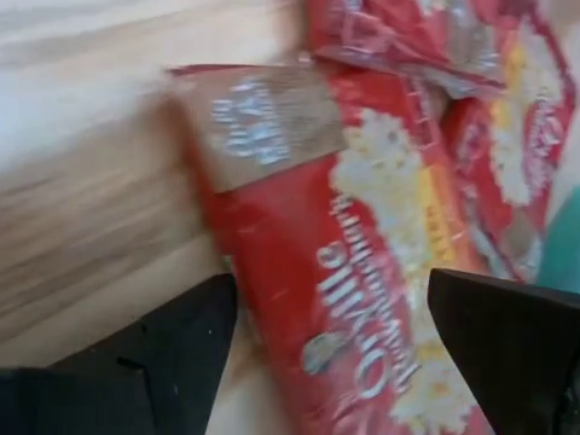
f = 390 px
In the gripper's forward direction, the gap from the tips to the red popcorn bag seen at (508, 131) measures 0.12 metres.
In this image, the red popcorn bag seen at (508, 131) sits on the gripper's right.
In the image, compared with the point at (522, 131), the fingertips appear lower.
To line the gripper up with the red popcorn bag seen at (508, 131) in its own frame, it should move 0.10 metres right and 0.03 metres up.
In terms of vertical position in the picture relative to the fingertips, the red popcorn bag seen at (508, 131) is further up.
